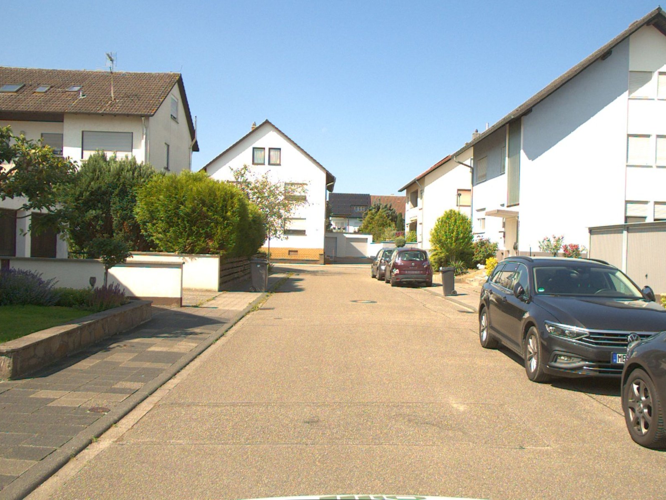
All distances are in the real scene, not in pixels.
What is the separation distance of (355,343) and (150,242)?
14335mm

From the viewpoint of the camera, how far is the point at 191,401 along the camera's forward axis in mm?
6757

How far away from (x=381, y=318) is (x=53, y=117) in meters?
24.8

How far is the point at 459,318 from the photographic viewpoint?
1589 centimetres

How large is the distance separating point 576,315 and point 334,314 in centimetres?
833

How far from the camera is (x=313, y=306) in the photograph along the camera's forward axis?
707 inches

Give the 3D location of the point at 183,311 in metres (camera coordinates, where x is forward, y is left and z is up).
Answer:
(14.85, 3.29, -1.29)

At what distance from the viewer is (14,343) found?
8.06 meters

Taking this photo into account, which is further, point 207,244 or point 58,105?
point 58,105

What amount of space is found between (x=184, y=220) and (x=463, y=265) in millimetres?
17499

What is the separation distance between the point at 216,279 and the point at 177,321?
29.7 feet

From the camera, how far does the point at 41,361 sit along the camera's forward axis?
7.93m

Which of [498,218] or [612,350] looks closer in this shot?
[612,350]

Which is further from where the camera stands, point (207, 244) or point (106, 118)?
point (106, 118)

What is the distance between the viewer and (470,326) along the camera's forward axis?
546 inches

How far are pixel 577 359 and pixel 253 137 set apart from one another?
51.1 meters

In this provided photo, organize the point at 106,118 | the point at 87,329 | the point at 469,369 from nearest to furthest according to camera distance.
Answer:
the point at 469,369
the point at 87,329
the point at 106,118

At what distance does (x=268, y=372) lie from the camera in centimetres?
837

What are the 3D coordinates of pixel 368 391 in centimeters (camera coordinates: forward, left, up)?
(722, -38, -144)

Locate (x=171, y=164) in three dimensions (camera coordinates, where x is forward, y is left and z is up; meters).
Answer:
(37.51, 9.01, 4.54)

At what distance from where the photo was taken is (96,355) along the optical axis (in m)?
9.13

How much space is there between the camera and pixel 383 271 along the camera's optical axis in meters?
33.6

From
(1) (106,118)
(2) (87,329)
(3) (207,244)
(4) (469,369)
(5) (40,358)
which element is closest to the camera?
(5) (40,358)
